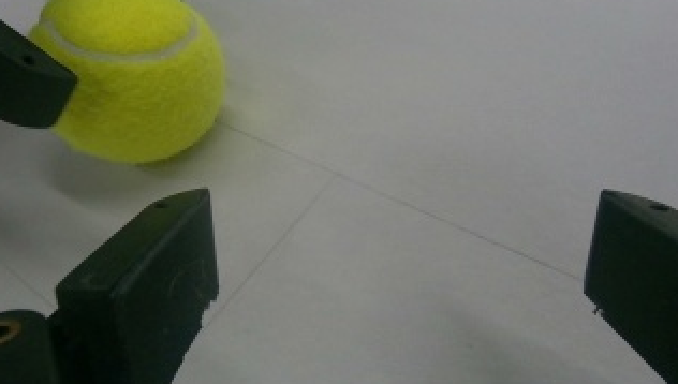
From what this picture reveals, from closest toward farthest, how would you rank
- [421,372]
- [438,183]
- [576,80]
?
1. [421,372]
2. [438,183]
3. [576,80]

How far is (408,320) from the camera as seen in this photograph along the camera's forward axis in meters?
0.136

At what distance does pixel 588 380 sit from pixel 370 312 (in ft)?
0.200

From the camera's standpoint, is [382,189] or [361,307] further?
[382,189]

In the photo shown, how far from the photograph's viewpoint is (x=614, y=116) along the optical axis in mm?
174

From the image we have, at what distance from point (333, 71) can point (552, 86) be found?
95 mm

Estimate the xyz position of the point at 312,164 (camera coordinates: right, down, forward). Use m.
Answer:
(-0.010, -0.011, 0.181)

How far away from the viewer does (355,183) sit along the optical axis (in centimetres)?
17.2

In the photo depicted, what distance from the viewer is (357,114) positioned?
0.195 meters

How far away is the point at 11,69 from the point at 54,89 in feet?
0.034

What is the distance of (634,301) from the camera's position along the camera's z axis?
8.2cm

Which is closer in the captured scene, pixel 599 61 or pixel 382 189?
pixel 382 189

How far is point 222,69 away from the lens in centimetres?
17.8

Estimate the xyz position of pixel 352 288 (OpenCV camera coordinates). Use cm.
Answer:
(0.4, 3.0, 14.5)

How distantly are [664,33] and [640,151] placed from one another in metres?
0.078

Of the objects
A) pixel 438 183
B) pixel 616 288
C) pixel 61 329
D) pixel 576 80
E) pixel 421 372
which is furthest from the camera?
pixel 576 80

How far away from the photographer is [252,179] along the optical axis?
0.591ft

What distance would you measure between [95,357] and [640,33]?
238 millimetres

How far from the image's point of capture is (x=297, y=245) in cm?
15.8

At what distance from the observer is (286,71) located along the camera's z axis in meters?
0.220

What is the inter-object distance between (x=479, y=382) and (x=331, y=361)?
0.133 feet

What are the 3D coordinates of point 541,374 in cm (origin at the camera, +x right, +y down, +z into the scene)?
(5.4, 4.8, 12.1)

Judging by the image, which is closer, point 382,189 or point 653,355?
point 653,355
